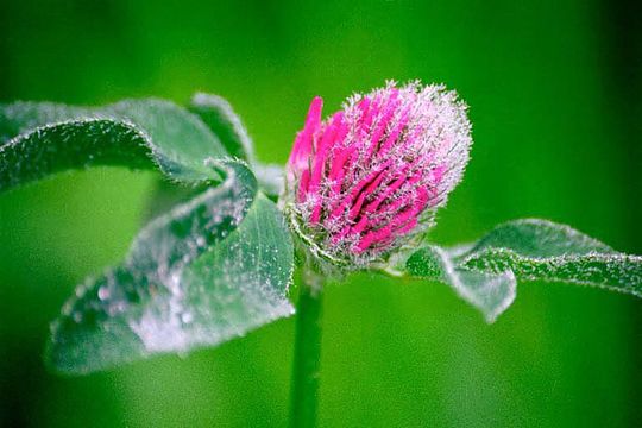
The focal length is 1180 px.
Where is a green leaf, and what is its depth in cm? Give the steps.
Position in the image: (183, 282)
Endpoints: (50, 363), (283, 220)
Apparent size = sqrt((283 - 50)^2 + (363 - 220)^2) = 273 px
Physical size: about 2.9 cm
Depth = focal length * physical size / apparent size = 1180 * 2.9 / 273 = 12.5 cm
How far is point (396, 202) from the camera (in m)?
0.162
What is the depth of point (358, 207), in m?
0.162
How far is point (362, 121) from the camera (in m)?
0.167
